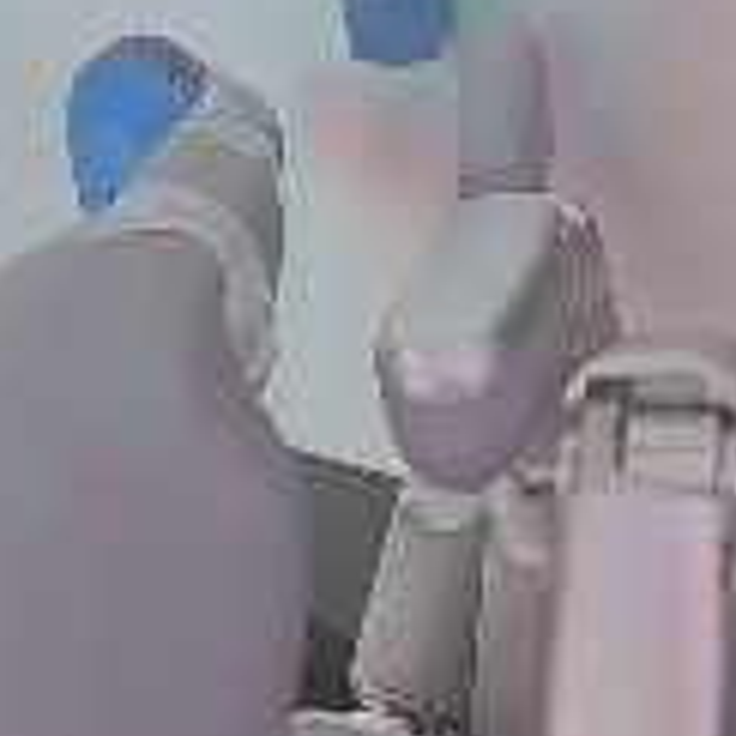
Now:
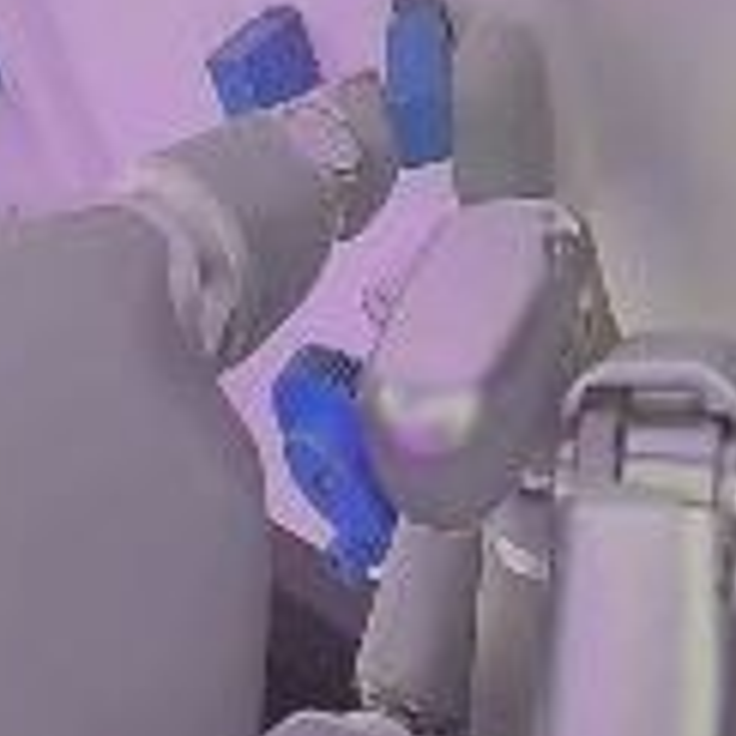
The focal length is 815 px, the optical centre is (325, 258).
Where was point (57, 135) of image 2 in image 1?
out of view
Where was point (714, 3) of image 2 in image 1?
out of view
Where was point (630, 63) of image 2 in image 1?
out of view
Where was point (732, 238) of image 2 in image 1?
out of view
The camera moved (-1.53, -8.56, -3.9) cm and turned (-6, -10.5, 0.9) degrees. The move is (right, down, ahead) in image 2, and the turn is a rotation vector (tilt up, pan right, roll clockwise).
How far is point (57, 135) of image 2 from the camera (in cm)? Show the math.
In image 1: out of view, so can't triangulate
Estimated depth ≈ 26.3 cm
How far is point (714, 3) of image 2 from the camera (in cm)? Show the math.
In image 1: out of view, so can't triangulate
Estimated depth ≈ 11.0 cm
